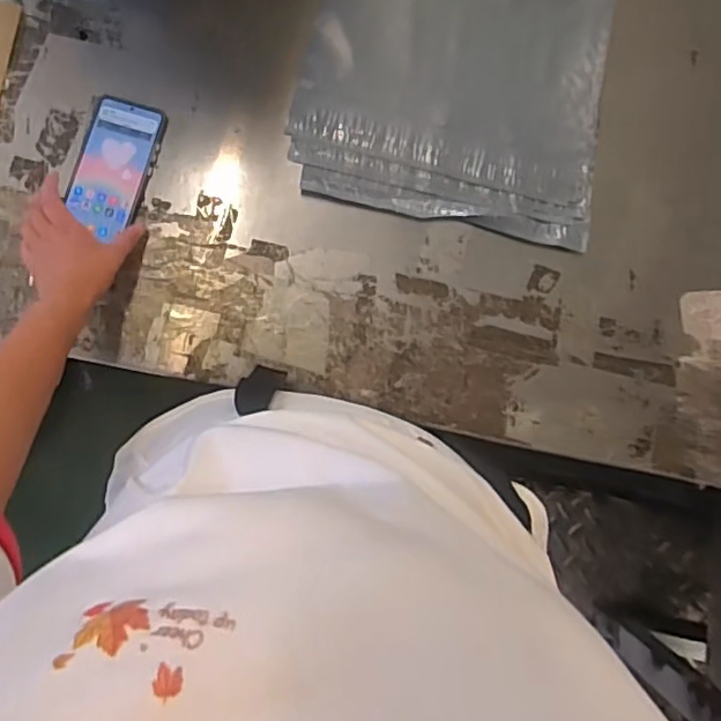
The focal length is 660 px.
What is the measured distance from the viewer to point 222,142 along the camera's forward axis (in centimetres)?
68.7

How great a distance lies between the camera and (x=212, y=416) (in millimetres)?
556

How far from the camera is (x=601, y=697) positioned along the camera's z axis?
11.05 inches

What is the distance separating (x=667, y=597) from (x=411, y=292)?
26.81 inches

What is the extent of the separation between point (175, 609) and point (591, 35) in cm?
74.6

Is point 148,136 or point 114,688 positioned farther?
point 148,136

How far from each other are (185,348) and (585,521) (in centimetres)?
69.0

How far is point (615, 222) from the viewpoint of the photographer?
0.771 metres

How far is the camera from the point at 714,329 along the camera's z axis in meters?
0.779

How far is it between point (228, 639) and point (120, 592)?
48mm

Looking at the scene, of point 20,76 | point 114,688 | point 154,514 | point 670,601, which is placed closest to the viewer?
point 114,688

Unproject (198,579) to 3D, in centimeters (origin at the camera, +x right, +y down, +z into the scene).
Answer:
(-6.1, 7.5, 26.0)

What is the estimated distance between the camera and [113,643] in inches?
9.00

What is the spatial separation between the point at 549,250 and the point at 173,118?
44.5 cm

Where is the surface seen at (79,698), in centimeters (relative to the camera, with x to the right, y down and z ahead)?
(-8.4, 9.5, 21.4)

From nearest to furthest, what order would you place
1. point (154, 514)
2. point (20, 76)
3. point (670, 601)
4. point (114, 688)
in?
point (114, 688) → point (154, 514) → point (20, 76) → point (670, 601)

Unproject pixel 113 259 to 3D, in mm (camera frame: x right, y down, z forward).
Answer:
(-240, -102, 615)

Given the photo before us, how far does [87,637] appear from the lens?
0.229m

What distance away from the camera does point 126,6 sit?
2.201 feet

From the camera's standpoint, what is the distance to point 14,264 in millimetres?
667

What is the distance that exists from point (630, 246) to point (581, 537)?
0.494m

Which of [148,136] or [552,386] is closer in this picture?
[148,136]

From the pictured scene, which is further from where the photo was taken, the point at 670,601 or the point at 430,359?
the point at 670,601
